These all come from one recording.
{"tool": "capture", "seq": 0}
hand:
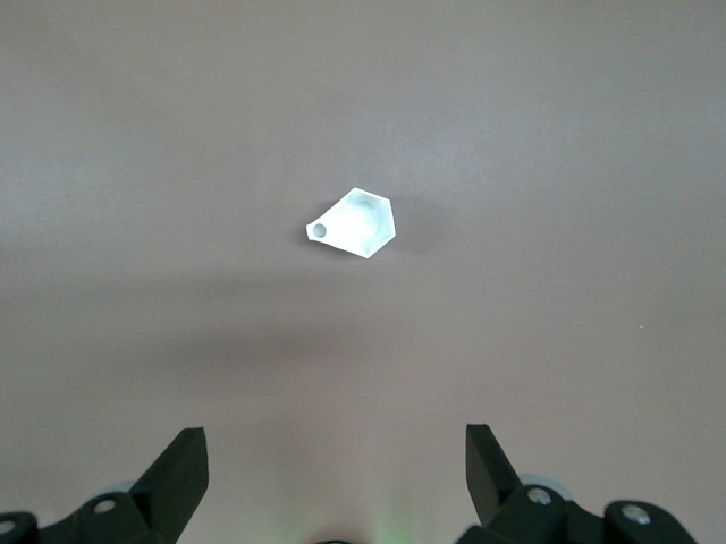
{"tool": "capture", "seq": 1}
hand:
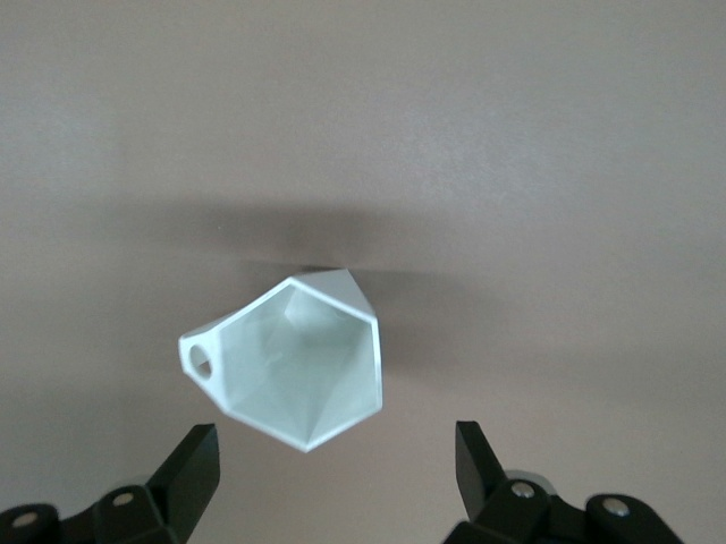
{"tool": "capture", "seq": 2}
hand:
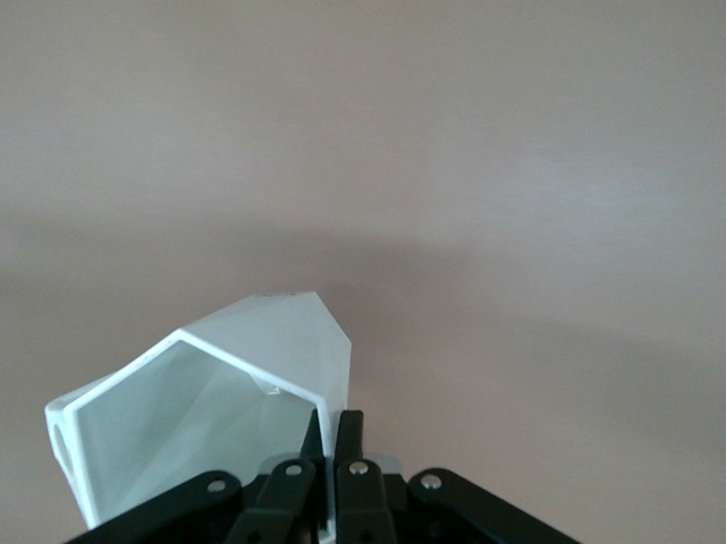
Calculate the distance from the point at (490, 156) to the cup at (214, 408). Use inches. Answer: 11.7 inches
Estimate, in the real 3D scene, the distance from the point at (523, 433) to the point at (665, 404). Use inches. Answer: 4.6 inches
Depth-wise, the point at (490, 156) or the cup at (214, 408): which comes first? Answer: The cup at (214, 408)
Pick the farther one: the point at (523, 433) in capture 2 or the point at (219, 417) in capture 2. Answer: The point at (523, 433) in capture 2
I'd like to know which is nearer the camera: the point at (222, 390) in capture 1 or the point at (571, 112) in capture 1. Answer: The point at (222, 390) in capture 1
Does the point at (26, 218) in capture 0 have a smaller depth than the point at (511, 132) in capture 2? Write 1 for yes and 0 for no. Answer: 0
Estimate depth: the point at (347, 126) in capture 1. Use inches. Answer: 11.0 inches
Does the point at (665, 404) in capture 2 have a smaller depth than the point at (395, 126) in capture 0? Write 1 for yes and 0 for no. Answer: 1
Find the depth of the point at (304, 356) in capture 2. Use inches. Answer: 6.0 inches
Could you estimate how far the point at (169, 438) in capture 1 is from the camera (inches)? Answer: 13.0 inches
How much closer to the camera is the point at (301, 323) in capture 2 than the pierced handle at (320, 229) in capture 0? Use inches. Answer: 15.8 inches
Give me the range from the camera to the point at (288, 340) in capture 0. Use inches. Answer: 26.1 inches
